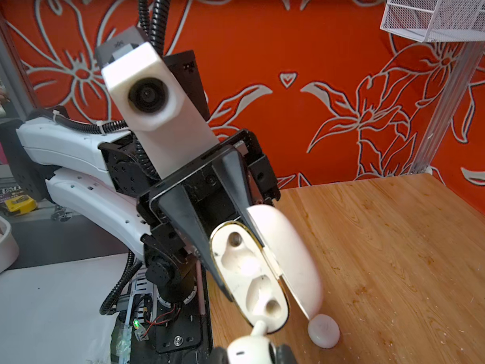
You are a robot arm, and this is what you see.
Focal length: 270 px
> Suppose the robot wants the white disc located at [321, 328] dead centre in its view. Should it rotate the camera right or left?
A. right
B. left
A.
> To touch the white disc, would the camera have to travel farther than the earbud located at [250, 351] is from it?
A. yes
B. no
A.
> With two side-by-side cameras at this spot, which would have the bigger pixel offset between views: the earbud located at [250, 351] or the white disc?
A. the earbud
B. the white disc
A.
